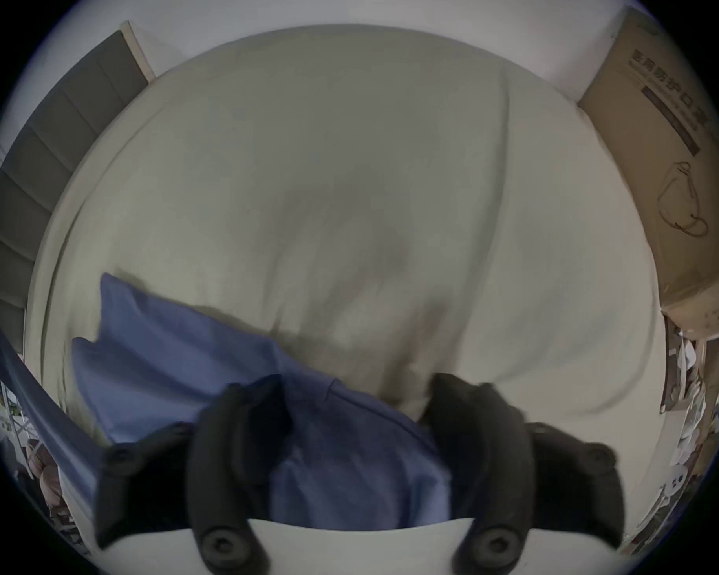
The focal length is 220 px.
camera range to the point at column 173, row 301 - 11 centimeters
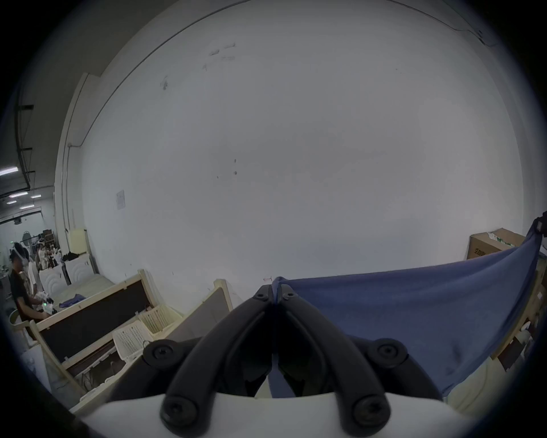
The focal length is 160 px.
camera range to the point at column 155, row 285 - 107 centimeters
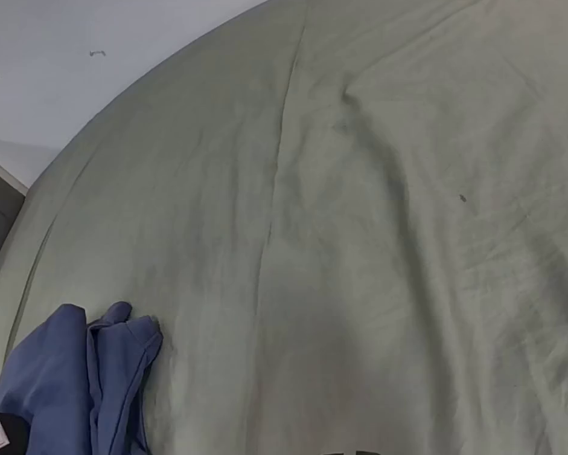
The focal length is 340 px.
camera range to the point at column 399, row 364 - 15 centimeters
